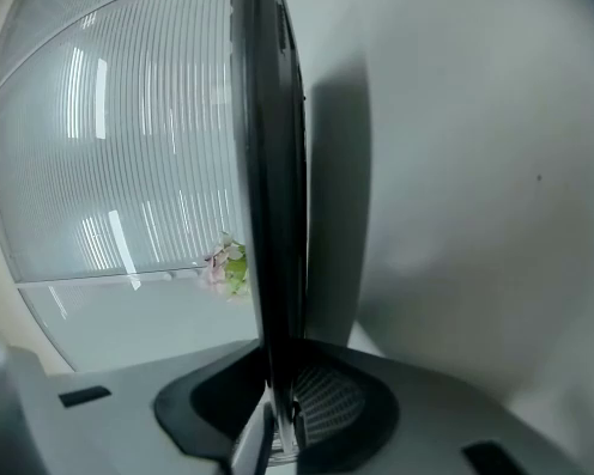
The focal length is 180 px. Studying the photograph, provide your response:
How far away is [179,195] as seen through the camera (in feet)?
1.595

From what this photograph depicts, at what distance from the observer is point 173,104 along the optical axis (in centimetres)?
39.7

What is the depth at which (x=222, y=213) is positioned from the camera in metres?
0.540

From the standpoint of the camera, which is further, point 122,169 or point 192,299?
point 192,299

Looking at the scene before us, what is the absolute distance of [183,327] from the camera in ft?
1.933

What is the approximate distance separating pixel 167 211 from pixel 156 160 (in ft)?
0.526

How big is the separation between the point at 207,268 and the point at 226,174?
310 millimetres

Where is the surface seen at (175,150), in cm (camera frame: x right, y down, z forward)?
(-35.2, -26.8, 44.4)

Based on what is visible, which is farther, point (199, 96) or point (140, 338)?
point (140, 338)

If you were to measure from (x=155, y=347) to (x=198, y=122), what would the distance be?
0.840 meters

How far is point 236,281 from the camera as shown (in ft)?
1.164

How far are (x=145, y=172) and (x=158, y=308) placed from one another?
1.645 feet

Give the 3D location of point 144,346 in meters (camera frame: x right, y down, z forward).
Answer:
(-0.626, 0.444, 0.513)

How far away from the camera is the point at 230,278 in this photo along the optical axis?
0.342 meters

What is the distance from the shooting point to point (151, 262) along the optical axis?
1.689ft

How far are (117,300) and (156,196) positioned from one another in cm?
47.5

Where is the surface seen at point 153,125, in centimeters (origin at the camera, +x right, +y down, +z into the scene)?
(-41.1, -34.7, 39.9)

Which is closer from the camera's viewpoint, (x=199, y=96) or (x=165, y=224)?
(x=199, y=96)

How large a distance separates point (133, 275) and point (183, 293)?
8.07 inches

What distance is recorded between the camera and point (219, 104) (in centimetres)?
43.6

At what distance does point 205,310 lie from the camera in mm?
613
